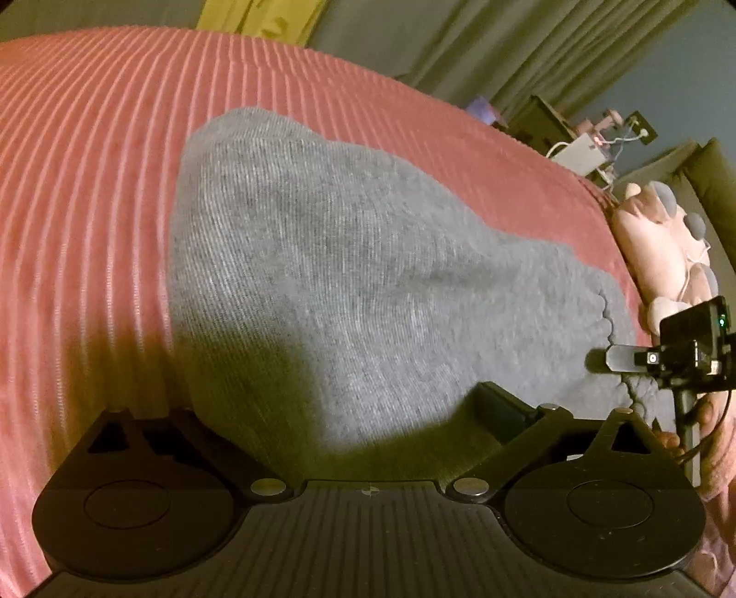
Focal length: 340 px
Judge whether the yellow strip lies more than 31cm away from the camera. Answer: yep
